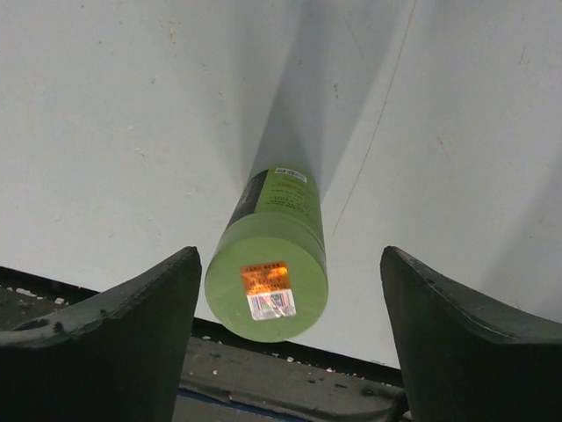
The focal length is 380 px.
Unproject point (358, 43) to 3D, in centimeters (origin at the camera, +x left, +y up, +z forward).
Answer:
(-4.4, 9.5, 21.2)

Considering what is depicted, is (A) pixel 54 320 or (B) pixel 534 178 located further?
(B) pixel 534 178

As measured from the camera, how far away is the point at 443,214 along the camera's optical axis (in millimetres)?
246

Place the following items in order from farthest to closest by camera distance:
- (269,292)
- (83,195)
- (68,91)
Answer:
(83,195)
(68,91)
(269,292)

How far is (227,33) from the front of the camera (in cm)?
21.5

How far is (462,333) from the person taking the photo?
79 mm

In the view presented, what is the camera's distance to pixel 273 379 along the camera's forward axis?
11.79 inches

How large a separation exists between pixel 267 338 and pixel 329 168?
12.0 centimetres

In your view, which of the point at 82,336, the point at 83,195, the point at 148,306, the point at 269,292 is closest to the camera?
the point at 82,336

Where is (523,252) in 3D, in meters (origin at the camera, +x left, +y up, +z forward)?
(-0.166, -0.029, 0.252)

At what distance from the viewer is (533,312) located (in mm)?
268

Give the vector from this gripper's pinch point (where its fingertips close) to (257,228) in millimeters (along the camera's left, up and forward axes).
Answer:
(13, 11, 2)

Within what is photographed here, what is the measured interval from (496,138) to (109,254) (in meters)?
0.268

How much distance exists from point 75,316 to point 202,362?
236mm

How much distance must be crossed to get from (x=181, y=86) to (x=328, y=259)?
14.7 centimetres

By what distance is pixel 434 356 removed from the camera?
95 mm

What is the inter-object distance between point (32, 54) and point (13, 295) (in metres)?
0.175

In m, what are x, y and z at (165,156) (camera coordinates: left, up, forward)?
(0.073, 0.035, 0.243)

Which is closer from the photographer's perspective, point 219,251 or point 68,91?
point 219,251

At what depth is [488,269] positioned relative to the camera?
258mm

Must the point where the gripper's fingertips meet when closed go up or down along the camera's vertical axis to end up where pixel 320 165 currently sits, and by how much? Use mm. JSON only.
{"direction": "up", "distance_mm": 46}

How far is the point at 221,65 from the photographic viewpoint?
22.1 cm

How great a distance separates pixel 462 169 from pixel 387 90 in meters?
0.069

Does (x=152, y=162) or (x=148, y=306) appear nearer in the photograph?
(x=148, y=306)

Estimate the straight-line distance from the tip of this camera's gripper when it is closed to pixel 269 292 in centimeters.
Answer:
1.7

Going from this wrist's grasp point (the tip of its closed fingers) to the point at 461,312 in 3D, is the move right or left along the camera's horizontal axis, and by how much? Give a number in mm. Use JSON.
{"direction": "right", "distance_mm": 36}

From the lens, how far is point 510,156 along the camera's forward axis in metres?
0.229
